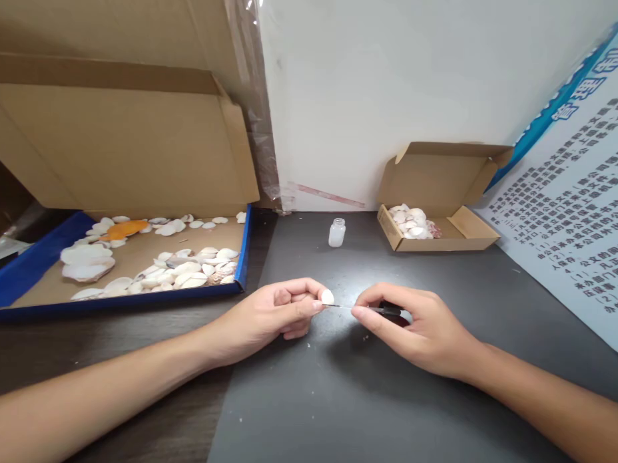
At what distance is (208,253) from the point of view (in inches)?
12.91

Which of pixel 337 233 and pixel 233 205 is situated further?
pixel 233 205

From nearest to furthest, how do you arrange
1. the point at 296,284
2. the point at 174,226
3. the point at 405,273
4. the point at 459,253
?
the point at 296,284 < the point at 405,273 < the point at 459,253 < the point at 174,226

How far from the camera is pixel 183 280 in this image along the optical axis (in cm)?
26.5

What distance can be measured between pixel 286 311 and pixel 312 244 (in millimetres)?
191

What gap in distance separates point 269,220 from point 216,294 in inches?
7.78

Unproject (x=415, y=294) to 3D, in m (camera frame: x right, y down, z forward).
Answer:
(0.092, 0.072, 0.173)

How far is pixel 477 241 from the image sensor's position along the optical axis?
0.332 metres

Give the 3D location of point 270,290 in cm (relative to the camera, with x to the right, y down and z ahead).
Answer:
(-3.8, 7.7, 21.3)

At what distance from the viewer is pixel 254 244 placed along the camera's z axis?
0.359 meters

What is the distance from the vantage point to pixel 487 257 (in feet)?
1.096

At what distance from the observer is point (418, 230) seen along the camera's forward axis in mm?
304

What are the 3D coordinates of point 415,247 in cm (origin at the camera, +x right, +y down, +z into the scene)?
(18.1, 3.6, 33.8)

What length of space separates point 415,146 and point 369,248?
217mm

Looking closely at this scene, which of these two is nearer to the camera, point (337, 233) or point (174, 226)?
point (337, 233)

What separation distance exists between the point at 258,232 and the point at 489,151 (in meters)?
0.413

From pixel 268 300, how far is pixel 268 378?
0.098 meters

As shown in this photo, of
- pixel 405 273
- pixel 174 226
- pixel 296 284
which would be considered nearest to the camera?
pixel 296 284

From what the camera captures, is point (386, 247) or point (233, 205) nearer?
point (386, 247)

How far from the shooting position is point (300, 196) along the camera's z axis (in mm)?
399

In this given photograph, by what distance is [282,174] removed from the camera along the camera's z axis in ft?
1.193

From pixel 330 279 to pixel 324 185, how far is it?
21.9 centimetres

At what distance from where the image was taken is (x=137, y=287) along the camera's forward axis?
0.912 feet
